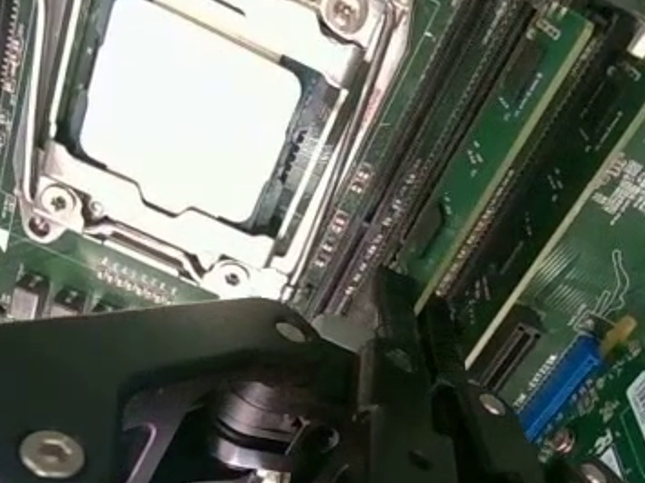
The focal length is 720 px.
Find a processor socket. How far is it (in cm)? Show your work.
Location: (217, 66)
Opposite edges: (28, 90), (372, 119)
Apparent span = sqrt((372 - 28)^2 + (119 - 90)^2) = 345 px
Actual span ≈ 7.8 cm
Depth = focal length * actual span / apparent span = 720 * 7.8 / 345 = 16.3 cm
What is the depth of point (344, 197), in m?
0.17
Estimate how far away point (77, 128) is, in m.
0.17
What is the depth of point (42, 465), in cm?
7.0
